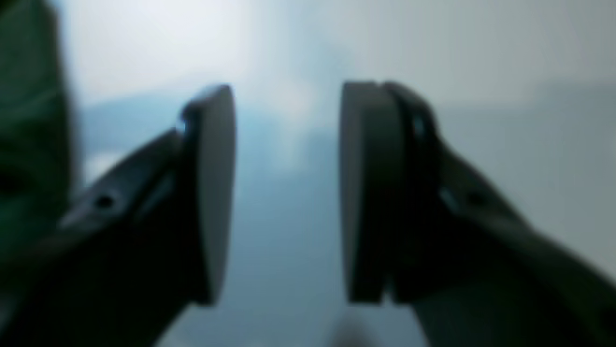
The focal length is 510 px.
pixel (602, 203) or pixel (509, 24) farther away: pixel (509, 24)
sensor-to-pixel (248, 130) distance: 155 mm
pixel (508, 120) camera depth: 141 mm
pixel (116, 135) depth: 159 mm
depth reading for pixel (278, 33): 164 mm
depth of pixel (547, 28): 148 mm
